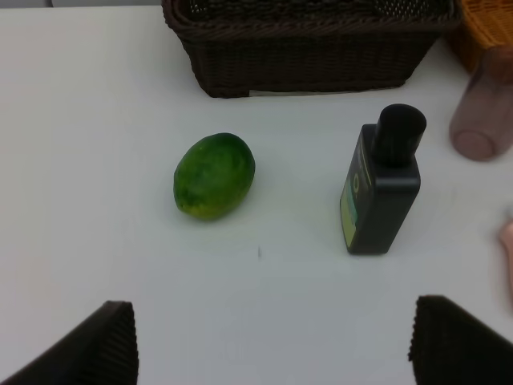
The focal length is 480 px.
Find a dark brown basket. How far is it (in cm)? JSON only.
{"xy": [276, 46], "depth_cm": 46.3}
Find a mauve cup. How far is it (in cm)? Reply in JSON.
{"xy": [482, 124], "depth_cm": 46.6}
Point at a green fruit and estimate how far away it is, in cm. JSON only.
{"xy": [214, 174], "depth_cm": 39.2}
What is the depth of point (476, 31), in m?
0.537
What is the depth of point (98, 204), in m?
0.444
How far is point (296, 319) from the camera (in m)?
0.393
